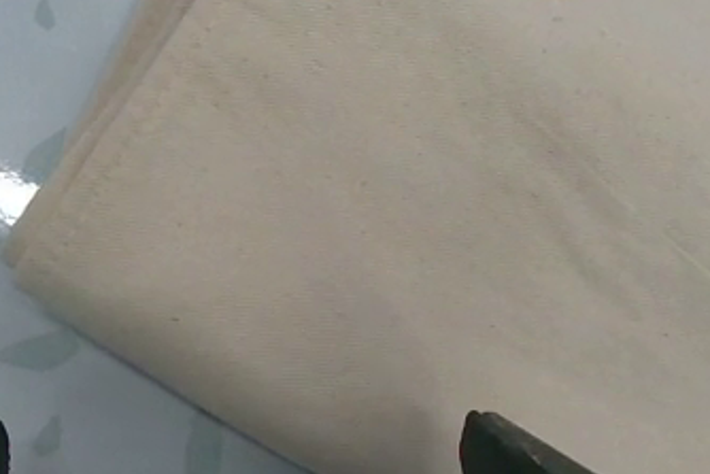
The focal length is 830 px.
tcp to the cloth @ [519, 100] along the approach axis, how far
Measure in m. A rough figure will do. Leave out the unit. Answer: 0.08
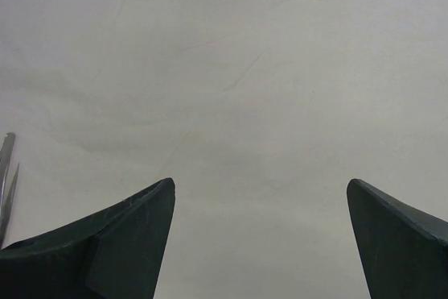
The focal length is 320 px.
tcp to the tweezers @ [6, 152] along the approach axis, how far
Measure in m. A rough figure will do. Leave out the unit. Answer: 0.12
